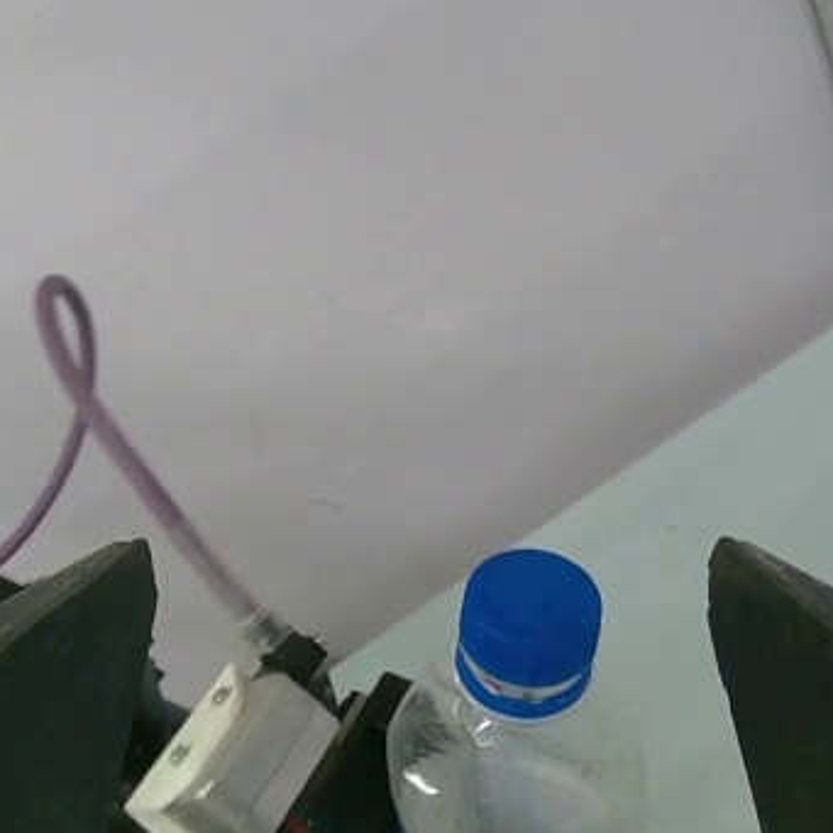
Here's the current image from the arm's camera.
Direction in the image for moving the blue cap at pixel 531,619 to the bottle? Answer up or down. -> down
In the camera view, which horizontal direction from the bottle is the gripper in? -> left
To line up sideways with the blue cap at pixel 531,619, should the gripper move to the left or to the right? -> right
